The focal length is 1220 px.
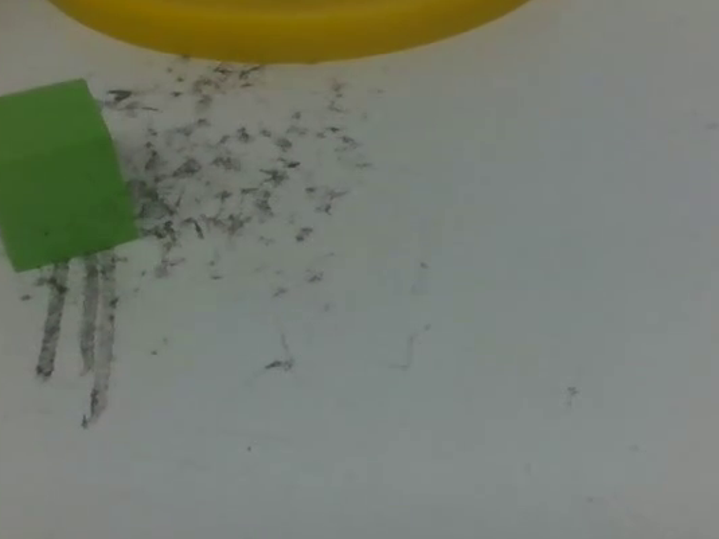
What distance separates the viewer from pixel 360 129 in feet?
1.263

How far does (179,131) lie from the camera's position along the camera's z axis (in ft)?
1.276

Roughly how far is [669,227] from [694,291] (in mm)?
27

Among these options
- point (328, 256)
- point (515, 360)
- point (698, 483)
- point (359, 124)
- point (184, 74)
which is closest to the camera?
point (698, 483)

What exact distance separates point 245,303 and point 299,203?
0.146 feet

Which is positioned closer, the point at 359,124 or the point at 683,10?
the point at 359,124

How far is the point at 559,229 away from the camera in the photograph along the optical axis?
1.117ft

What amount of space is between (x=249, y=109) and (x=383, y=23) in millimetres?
55

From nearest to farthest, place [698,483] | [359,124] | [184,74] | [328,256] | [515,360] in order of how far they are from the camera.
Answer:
[698,483] → [515,360] → [328,256] → [359,124] → [184,74]

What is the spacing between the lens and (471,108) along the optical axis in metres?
0.390

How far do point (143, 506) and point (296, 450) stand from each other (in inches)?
1.45

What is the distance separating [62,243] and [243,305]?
5.5 cm

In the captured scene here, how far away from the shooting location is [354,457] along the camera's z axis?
0.916ft

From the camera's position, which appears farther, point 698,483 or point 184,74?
point 184,74

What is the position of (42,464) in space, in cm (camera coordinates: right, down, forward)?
(-7.3, 4.5, 28.4)

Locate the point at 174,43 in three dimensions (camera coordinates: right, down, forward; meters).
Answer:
(-0.062, -0.076, 0.422)

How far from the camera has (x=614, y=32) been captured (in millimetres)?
421

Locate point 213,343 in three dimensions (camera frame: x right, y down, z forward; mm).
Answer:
(-37, 19, 313)

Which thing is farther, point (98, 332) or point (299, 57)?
point (299, 57)

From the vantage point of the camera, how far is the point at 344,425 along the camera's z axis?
0.288 metres

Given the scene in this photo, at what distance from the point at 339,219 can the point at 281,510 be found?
0.106 metres

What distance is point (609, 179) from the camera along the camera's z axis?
357 millimetres

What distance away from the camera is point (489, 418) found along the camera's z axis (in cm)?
28.6
